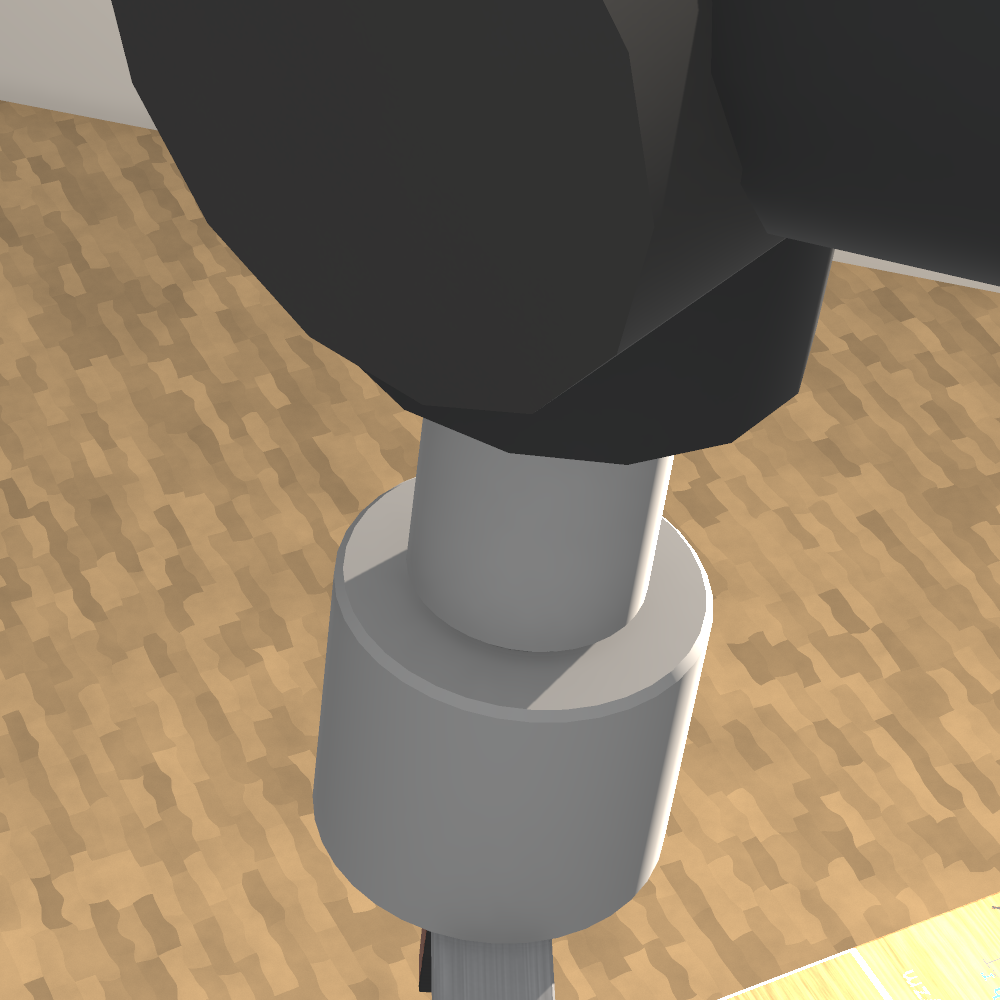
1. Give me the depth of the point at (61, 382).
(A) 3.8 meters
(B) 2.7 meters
B
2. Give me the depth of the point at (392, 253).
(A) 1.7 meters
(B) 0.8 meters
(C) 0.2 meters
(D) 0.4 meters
D
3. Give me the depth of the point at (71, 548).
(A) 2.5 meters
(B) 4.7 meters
A
